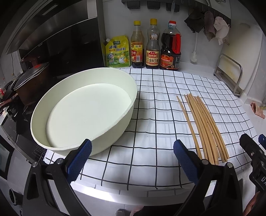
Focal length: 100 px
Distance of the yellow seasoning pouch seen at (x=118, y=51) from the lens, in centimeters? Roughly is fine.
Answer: 47 centimeters
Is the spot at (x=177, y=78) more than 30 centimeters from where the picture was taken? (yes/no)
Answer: Yes
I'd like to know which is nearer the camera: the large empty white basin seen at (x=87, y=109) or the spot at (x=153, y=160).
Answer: The spot at (x=153, y=160)
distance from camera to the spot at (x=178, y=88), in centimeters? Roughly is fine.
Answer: 35 centimeters
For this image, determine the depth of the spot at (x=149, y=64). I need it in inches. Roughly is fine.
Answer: 18 inches
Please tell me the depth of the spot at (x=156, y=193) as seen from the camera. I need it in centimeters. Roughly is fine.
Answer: 13 centimeters
